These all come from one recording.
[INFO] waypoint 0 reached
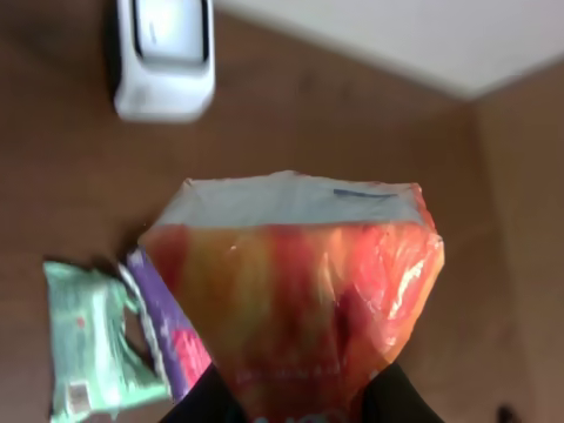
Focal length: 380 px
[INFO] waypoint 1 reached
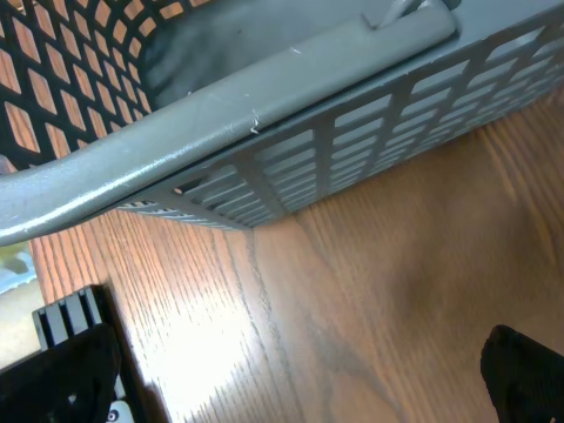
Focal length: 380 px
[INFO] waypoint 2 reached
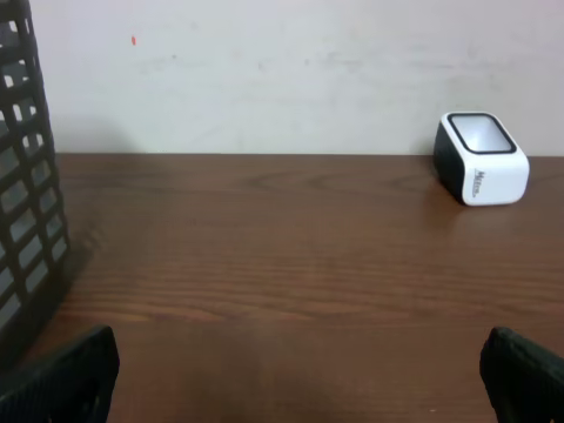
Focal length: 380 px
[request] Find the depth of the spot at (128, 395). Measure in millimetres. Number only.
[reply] 260
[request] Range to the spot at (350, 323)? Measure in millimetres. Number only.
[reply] 314
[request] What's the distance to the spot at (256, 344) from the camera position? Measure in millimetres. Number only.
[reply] 297
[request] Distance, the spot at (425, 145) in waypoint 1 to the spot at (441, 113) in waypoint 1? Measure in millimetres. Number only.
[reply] 89
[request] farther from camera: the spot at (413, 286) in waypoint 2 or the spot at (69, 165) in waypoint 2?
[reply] spot at (69, 165) in waypoint 2
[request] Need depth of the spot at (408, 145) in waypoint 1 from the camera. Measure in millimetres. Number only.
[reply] 268
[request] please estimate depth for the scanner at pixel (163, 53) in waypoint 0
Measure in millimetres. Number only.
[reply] 338
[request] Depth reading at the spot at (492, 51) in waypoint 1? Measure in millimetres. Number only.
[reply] 152
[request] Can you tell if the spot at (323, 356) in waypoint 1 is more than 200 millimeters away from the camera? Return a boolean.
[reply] true
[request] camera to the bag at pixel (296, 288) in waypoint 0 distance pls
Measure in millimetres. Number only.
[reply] 63
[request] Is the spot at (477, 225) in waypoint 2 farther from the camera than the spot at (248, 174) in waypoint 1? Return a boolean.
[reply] true
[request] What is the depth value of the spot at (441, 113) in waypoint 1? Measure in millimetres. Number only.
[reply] 215
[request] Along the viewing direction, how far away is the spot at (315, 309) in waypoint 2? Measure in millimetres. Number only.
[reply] 328
